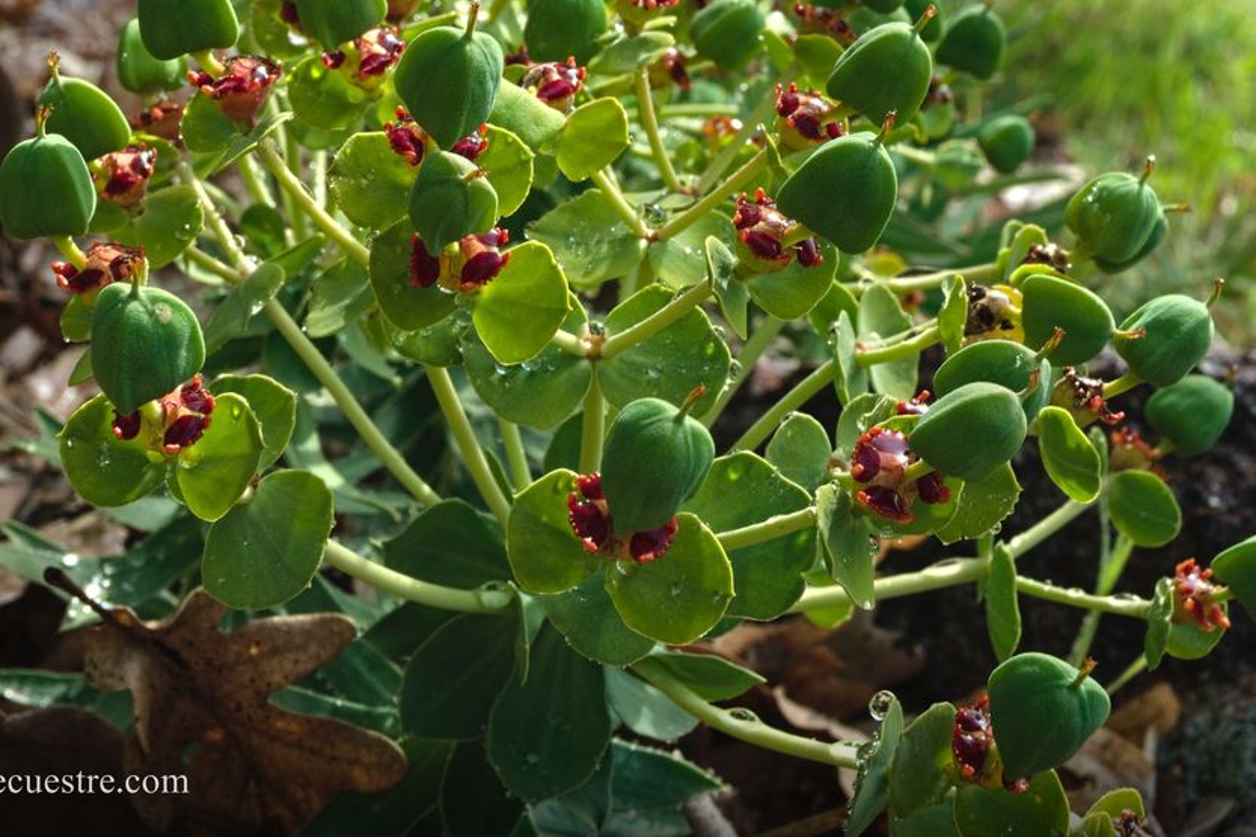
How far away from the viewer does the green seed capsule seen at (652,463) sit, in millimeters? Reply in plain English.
The camera is 120 mm from the green seed capsule seen at (652,463).
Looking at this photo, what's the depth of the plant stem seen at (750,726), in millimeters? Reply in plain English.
Its depth is about 141 mm.
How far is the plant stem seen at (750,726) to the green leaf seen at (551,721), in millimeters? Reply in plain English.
12 mm or so.
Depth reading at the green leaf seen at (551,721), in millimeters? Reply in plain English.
Maybe 143 mm.
